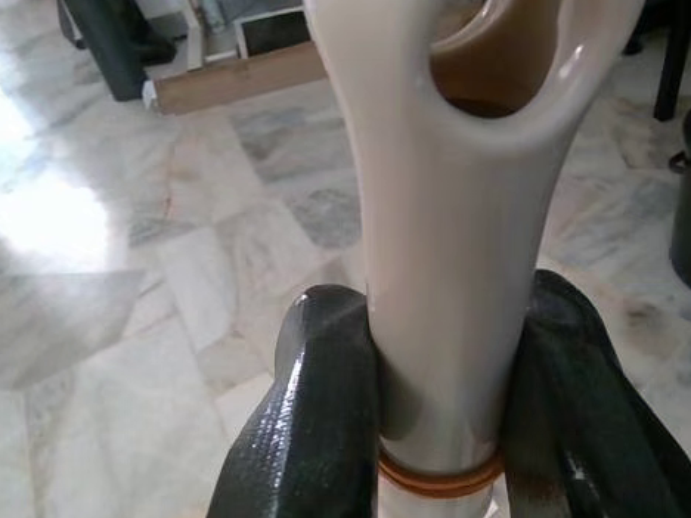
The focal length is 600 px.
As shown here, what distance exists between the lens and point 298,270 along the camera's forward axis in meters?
1.216

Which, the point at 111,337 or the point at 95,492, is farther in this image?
the point at 111,337

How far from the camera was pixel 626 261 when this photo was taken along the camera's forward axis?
106.7cm

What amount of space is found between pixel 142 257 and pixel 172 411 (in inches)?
16.95

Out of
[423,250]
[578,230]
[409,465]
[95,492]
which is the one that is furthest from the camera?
[578,230]

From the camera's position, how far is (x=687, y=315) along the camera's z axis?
3.156 feet

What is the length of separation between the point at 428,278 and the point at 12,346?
134.3cm

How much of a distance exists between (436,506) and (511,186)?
0.195 feet

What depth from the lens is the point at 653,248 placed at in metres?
1.078

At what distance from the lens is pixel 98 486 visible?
959 millimetres

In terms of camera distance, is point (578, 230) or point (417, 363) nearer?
point (417, 363)

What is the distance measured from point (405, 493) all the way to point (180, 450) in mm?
961

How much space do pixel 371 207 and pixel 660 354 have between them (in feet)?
3.287

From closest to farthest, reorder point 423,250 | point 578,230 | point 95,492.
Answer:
1. point 423,250
2. point 95,492
3. point 578,230

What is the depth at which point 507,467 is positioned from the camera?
0.085 meters

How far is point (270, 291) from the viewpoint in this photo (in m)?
1.191

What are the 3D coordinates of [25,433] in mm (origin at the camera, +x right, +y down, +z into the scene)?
(-545, 300, 1064)

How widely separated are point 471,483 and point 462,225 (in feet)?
0.162

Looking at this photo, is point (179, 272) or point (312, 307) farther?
point (179, 272)

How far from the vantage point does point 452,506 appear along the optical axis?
98 mm

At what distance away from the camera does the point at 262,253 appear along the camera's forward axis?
4.185ft

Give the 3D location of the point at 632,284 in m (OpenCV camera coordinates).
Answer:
(0.510, 0.044, 1.028)

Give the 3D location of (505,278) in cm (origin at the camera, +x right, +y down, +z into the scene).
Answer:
(1.9, 0.2, 6.9)
